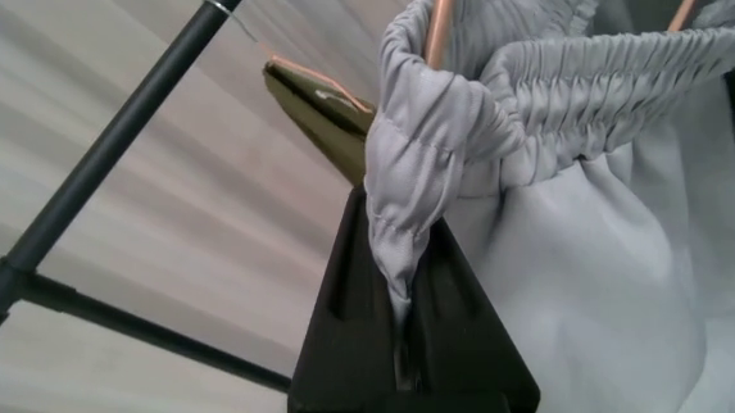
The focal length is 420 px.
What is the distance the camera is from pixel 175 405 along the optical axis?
4.014ft

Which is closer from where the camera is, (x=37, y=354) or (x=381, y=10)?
(x=37, y=354)

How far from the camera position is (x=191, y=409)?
49.53 inches

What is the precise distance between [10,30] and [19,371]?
2.534 feet

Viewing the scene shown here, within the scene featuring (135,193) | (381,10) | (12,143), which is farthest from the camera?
(381,10)

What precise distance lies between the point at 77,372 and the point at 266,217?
0.63m

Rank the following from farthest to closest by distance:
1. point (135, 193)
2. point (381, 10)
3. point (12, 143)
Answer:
point (381, 10), point (135, 193), point (12, 143)

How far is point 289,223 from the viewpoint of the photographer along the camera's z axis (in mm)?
1288

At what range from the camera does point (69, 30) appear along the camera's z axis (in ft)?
2.67

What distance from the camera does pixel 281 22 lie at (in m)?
1.09

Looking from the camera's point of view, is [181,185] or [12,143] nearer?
[12,143]

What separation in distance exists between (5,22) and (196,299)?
78.3 centimetres

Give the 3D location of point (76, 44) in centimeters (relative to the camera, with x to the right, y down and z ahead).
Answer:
(-60.4, -33.7, 82.7)

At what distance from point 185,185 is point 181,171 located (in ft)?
0.13

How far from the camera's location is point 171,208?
107.8 centimetres

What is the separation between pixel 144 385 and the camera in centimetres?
114.9

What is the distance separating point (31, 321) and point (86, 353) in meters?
0.16

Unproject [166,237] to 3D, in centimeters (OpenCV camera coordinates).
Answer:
(-53.8, 8.4, 109.1)

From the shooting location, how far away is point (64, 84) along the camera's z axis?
2.740 ft

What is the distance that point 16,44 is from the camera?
774mm

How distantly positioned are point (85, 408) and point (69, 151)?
694mm

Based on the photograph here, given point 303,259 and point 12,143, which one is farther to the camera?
point 303,259

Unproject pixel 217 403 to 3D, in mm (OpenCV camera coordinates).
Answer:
(-478, 627, 1306)
